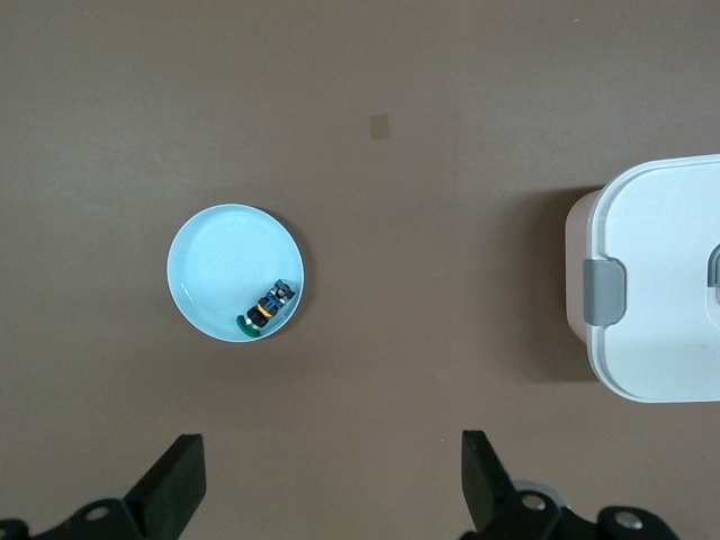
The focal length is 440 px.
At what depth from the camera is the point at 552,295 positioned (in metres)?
0.570

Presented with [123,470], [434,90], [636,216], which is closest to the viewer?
[636,216]

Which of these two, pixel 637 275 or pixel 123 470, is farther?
pixel 123 470

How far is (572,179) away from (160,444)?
0.684 m

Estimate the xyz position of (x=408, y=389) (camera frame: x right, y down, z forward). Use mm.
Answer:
(63, 159, 603)

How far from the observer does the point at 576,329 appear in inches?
20.66

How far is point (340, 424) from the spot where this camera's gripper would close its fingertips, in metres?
0.478

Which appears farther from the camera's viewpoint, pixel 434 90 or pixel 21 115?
pixel 21 115

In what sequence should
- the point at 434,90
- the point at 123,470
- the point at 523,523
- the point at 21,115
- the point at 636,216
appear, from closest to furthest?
1. the point at 523,523
2. the point at 636,216
3. the point at 434,90
4. the point at 21,115
5. the point at 123,470

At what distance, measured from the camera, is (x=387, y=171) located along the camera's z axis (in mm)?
561

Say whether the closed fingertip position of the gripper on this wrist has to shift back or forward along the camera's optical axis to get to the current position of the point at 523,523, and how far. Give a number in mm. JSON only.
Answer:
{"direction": "back", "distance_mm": 68}

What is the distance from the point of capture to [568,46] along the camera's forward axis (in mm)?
524

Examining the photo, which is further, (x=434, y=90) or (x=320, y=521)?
(x=320, y=521)

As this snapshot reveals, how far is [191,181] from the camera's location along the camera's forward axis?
58.1cm

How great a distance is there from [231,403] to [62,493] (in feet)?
1.036

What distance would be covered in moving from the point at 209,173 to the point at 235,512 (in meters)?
0.497

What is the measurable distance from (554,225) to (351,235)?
26.1 centimetres

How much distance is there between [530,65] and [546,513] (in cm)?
55.6

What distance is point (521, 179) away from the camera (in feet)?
1.807

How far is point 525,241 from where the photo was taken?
562mm

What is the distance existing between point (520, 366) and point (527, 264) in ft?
0.453

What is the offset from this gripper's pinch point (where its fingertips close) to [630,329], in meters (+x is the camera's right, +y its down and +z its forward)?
(0.266, -0.010, 0.250)

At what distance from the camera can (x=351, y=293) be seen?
588 mm

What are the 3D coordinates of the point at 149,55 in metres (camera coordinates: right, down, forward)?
(-0.278, -0.284, 0.560)

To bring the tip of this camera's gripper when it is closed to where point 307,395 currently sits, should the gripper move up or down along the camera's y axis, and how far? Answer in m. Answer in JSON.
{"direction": "down", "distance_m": 0.108}

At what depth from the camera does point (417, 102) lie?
54.6 centimetres

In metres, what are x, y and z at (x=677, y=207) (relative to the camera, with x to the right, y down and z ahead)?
(0.286, -0.061, 0.394)
